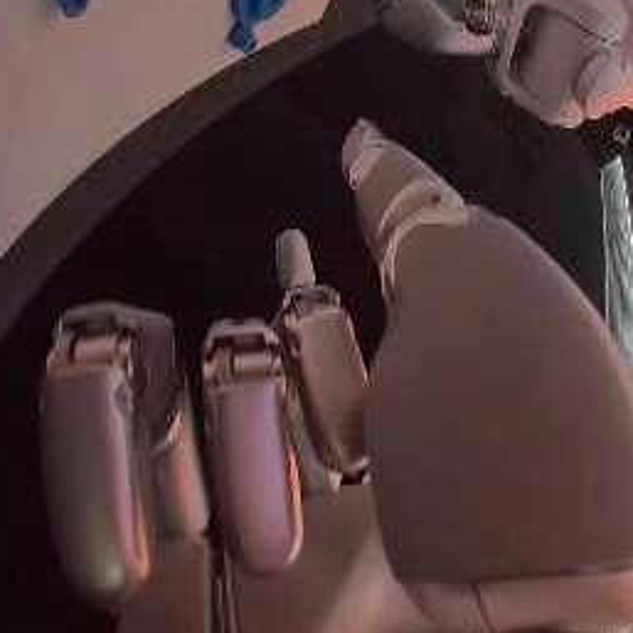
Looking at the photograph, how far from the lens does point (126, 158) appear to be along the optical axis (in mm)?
263

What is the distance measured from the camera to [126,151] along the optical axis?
255mm

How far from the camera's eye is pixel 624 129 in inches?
68.18

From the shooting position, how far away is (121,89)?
0.627 feet

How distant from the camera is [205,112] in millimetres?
325

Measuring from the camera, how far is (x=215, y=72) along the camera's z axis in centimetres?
27.6

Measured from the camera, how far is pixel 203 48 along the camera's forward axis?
0.234 metres
